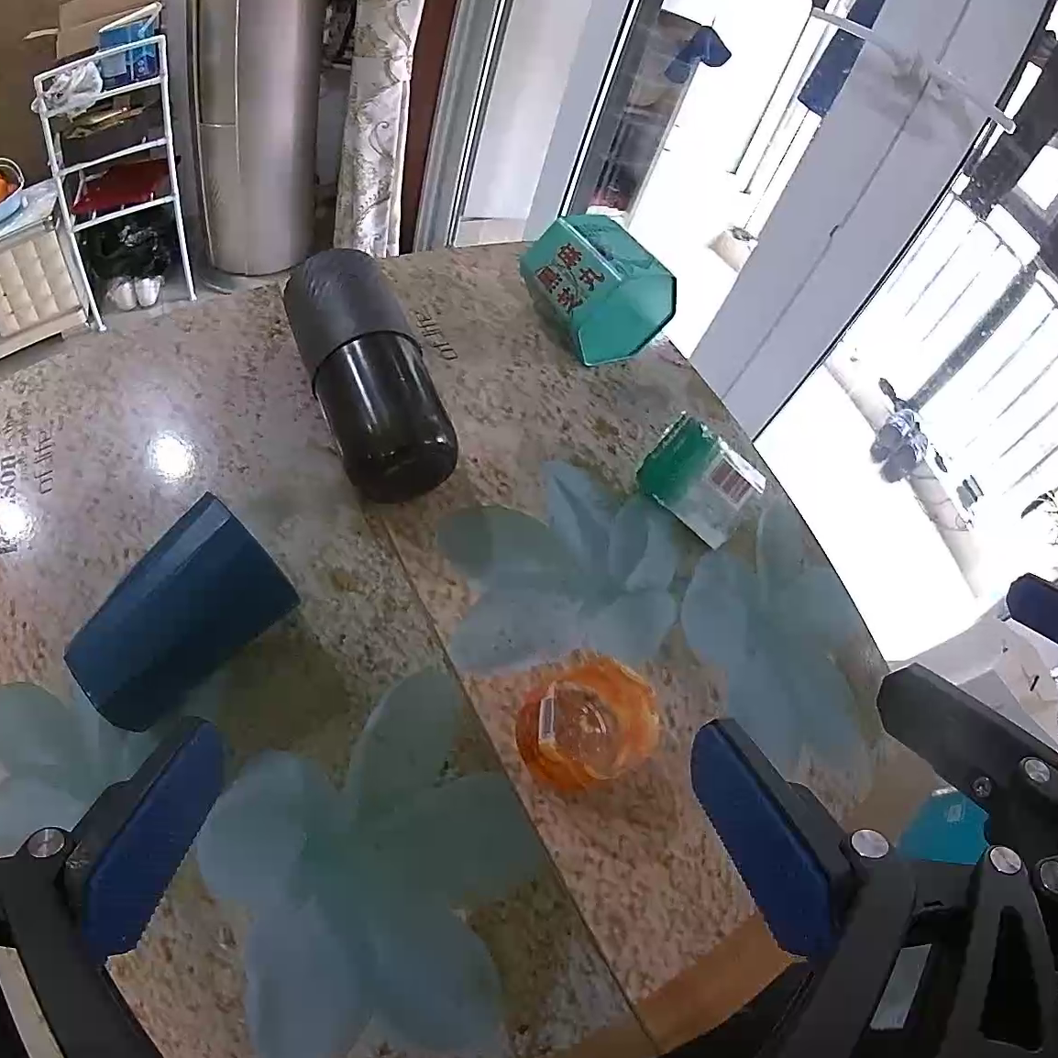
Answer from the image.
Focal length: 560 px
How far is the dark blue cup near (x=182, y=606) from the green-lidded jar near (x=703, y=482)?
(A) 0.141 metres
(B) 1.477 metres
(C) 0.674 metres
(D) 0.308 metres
(D) 0.308 metres
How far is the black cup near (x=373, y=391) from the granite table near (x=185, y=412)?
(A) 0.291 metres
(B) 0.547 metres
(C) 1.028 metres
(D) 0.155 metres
(D) 0.155 metres
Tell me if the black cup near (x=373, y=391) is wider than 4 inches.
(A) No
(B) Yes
(A) No
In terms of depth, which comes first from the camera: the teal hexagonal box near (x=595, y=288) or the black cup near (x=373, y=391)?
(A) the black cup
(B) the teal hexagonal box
(A) the black cup
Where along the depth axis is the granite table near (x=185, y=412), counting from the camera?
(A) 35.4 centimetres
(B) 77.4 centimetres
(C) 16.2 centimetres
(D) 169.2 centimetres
(A) 35.4 centimetres
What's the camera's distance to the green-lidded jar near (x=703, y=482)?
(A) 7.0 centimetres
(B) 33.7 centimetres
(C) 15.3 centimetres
(B) 33.7 centimetres
